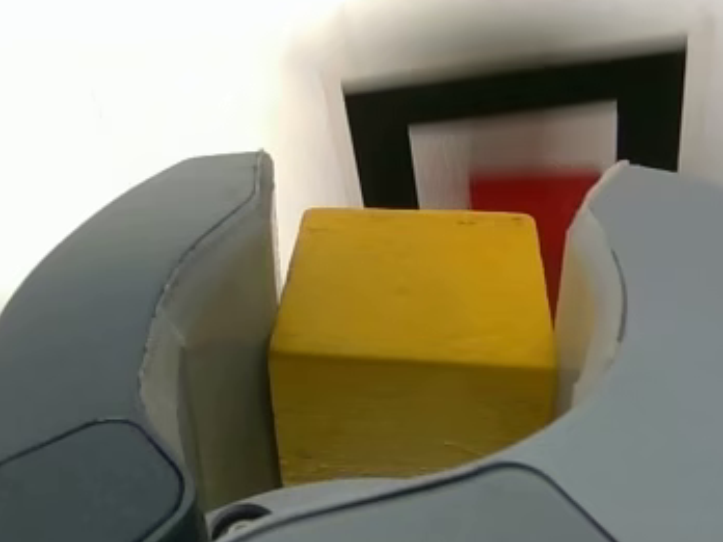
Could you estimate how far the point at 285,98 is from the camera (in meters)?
0.25

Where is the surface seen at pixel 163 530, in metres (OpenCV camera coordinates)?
(-0.016, 0.021, 0.066)

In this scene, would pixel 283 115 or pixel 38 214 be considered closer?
pixel 283 115

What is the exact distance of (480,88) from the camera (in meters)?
0.24

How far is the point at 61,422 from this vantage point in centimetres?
7.4

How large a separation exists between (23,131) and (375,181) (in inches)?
4.65

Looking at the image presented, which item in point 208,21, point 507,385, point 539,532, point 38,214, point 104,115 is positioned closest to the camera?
point 539,532

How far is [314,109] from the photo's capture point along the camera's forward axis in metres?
0.25

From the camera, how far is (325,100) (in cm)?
24.8

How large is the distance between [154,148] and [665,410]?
21.9 cm

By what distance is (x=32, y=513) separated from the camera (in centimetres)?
6.7

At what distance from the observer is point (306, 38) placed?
236mm

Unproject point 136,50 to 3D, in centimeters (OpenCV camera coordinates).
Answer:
(-6.9, -6.7, 23.9)

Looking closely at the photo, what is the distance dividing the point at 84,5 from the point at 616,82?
0.16m

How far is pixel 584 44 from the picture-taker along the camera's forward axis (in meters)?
0.23

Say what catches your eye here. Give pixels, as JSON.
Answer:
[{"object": "yellow cube", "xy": [410, 337]}, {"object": "red cube", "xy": [534, 208]}]

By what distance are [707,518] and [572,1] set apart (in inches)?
7.57

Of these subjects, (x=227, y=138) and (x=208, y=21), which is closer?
(x=208, y=21)
